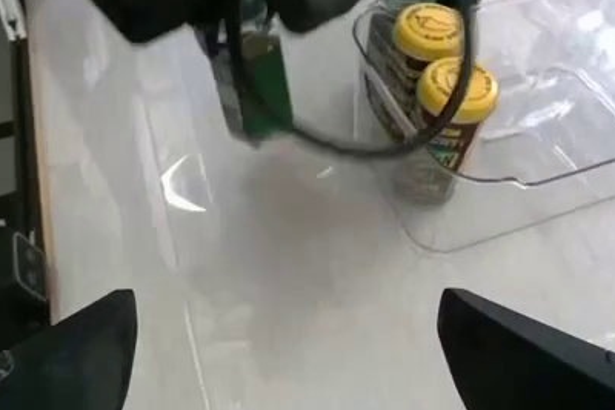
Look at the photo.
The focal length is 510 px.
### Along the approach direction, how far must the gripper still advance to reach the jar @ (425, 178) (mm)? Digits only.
271

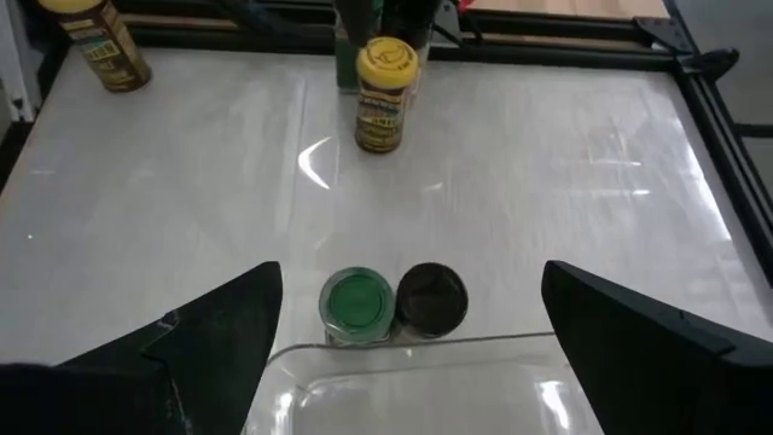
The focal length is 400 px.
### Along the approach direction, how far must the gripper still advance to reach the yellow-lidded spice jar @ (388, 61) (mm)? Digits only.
242

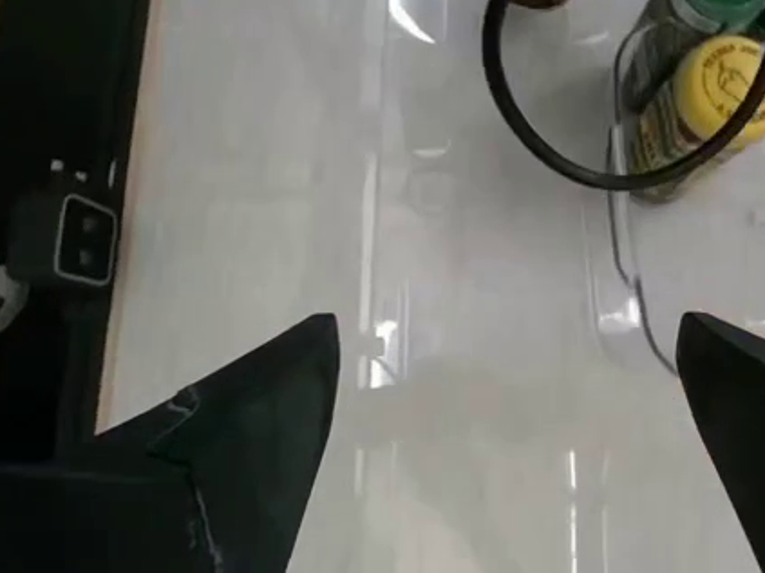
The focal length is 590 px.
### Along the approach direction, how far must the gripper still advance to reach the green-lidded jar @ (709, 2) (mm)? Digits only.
201

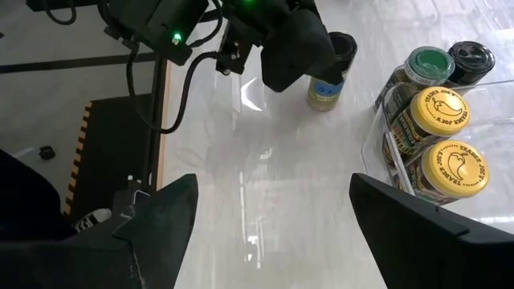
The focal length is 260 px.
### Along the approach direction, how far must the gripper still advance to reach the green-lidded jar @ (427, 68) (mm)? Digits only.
186

